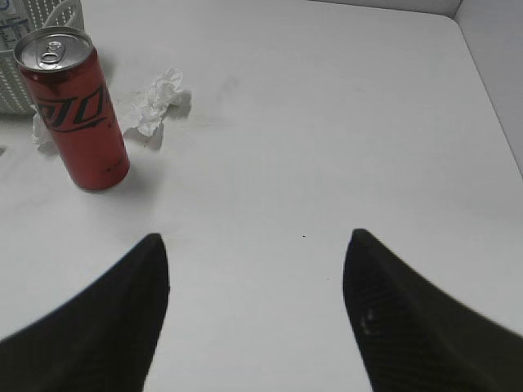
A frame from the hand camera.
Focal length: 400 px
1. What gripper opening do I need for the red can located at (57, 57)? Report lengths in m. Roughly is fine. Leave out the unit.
0.05
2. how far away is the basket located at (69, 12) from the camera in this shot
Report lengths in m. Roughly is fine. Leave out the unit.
0.45
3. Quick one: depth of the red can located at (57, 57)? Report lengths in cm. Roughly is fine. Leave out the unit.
28
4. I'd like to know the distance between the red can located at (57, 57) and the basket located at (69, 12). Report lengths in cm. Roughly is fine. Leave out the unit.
22
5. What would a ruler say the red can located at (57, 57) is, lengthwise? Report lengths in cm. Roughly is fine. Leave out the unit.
14
